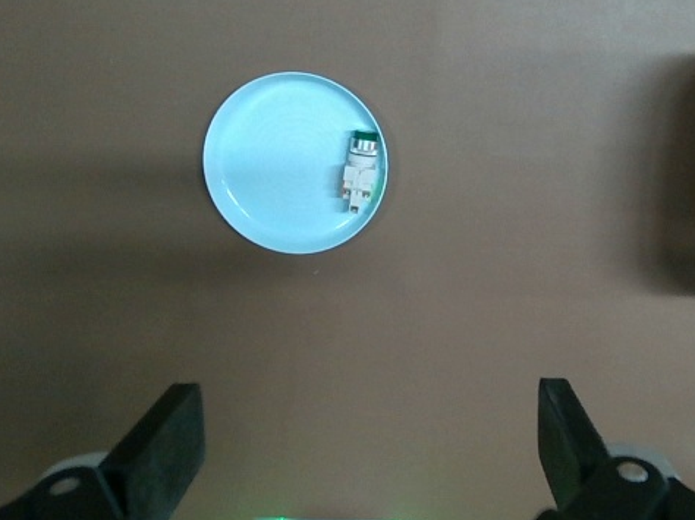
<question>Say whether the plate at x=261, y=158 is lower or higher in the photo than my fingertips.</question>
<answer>Higher</answer>
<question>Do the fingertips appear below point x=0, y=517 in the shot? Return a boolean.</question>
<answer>False</answer>
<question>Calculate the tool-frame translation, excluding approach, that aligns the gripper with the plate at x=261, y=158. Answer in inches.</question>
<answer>Left 5.6 inches; up 1.8 inches</answer>
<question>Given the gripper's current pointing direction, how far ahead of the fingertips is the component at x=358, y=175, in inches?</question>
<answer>15.4 inches</answer>
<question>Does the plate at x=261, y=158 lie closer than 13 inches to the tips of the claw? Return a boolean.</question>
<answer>False</answer>
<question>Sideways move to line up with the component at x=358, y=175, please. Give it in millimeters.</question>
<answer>Left 40 millimeters</answer>
